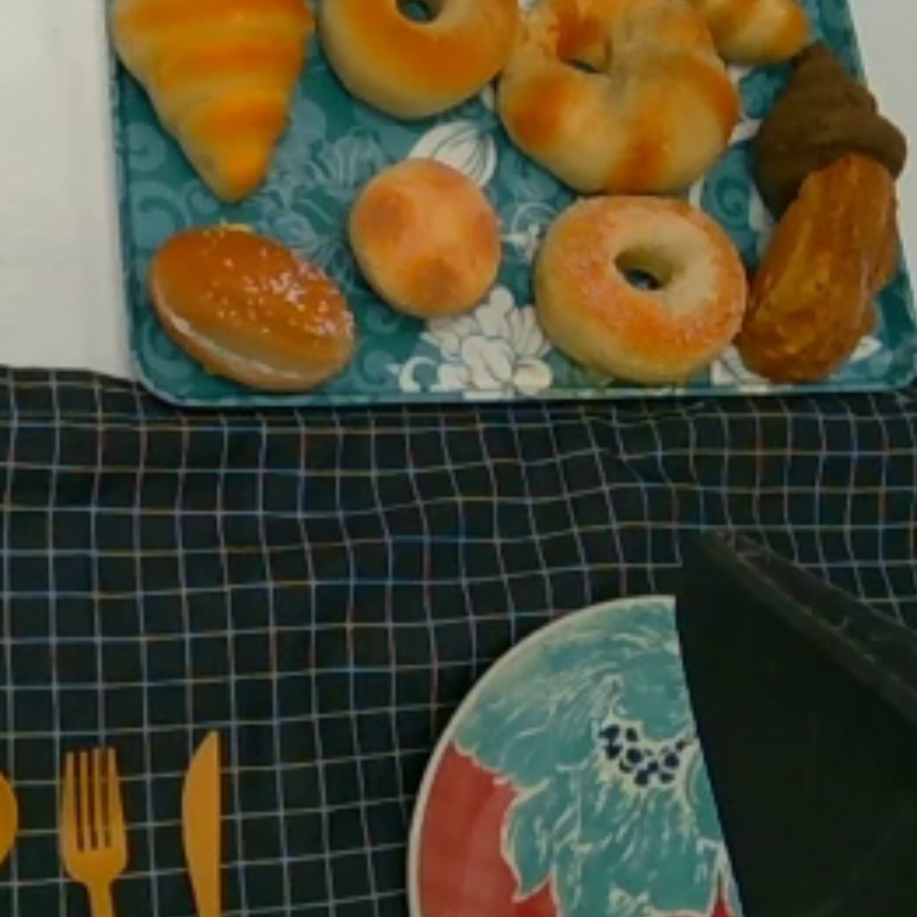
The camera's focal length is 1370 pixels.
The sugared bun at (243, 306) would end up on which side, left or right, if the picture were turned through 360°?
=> left
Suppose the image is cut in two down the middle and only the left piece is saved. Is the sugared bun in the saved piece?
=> yes
